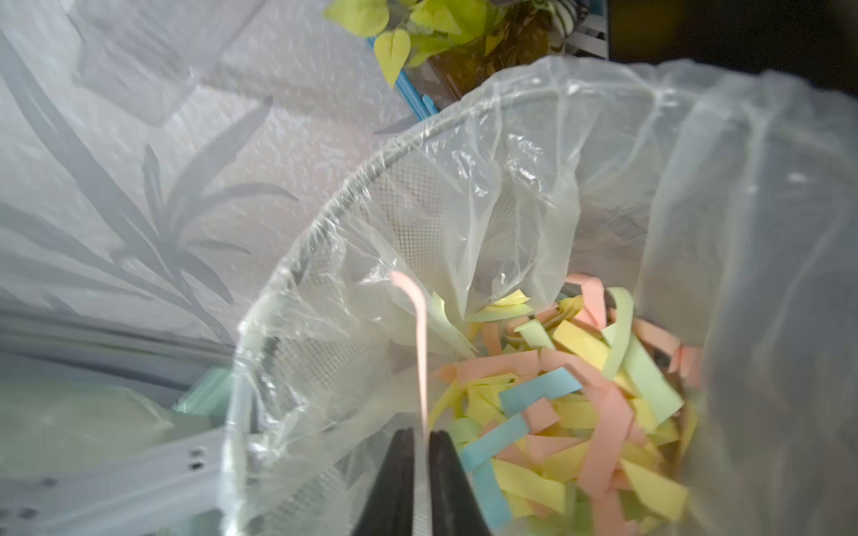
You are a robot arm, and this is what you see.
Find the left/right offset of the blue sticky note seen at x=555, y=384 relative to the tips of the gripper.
Just about 11.4 centimetres right.

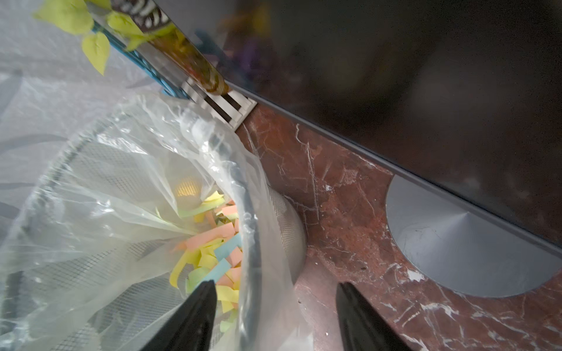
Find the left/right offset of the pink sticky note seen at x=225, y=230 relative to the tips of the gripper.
Just about 8.1 centimetres left.

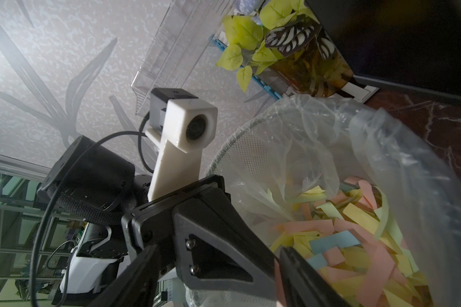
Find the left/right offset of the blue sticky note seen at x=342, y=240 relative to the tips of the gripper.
Just about 18.5 centimetres right.

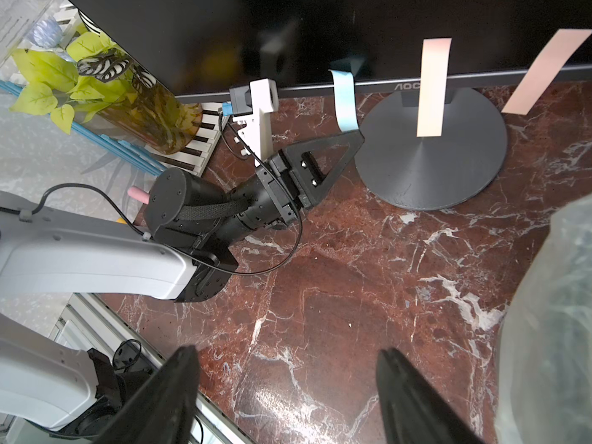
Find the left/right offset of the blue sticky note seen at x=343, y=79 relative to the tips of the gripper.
Just about 5.5 centimetres right.

